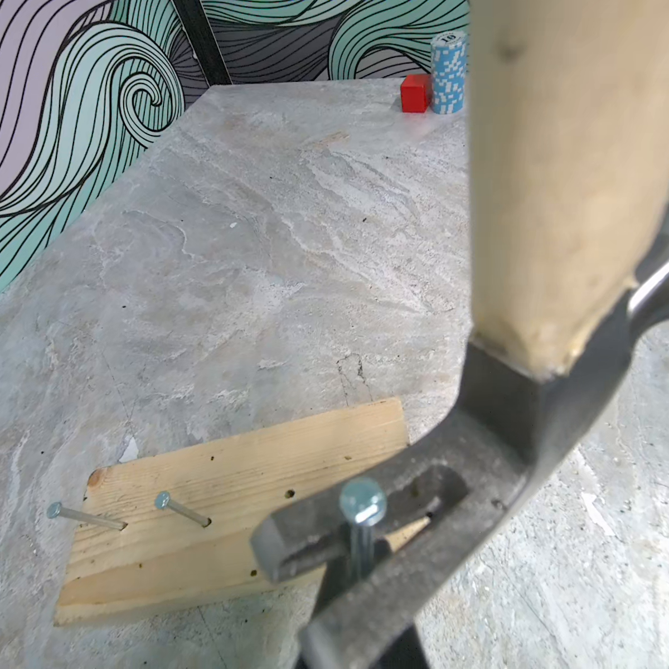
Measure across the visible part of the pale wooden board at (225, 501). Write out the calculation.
Real span: about 8.4 cm
Endpoints: (210, 441), (248, 594)
Apparent span = sqrt((248 - 210)^2 + (594 - 441)^2) = 158 px
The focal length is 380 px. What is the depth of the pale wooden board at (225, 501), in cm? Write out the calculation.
Depth = focal length * real span / apparent span = 380 * 8.4 / 158 = 20.2 cm
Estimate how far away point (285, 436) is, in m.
0.228
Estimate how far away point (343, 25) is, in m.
0.575
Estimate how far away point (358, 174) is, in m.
0.432
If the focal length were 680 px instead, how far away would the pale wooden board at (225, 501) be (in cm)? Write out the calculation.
Depth = focal length * real span / apparent span = 680 * 8.4 / 158 = 36.2 cm
